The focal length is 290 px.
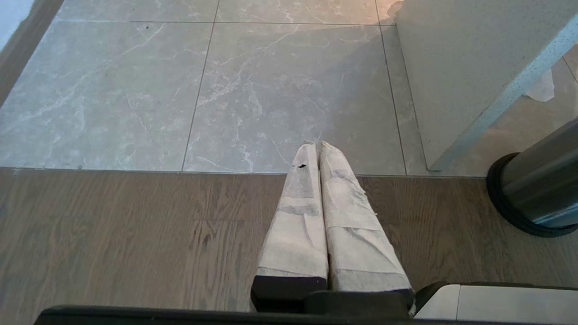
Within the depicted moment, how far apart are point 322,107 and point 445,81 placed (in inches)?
13.34

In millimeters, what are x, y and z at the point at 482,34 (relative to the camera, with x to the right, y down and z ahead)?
(384, -265, 573)

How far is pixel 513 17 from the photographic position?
48.9 centimetres

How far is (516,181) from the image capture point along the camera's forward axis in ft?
2.302

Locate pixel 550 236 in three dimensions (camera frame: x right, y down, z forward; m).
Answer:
(0.645, 0.167, 0.713)

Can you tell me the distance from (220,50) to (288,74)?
26.2 centimetres

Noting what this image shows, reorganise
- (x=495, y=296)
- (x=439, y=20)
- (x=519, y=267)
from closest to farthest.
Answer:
(x=495, y=296) < (x=519, y=267) < (x=439, y=20)

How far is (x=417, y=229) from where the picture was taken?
0.731 m

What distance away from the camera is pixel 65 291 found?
0.662 meters

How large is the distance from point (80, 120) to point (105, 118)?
2.89 inches

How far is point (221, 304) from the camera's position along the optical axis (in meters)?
0.653

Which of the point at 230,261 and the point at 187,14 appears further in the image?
the point at 187,14

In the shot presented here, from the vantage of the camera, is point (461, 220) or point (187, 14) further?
point (187, 14)

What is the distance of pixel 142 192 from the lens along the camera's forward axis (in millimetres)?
771

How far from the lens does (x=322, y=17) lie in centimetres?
110.0

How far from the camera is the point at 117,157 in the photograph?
2.684 ft

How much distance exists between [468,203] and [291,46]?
743mm

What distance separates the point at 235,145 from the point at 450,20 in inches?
24.70

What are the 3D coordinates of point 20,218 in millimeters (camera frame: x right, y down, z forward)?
(-673, 127, 738)

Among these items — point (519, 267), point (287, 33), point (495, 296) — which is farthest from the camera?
point (287, 33)

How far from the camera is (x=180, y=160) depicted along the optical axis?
815 mm

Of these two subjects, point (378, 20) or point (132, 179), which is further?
point (378, 20)

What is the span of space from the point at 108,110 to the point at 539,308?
1093mm
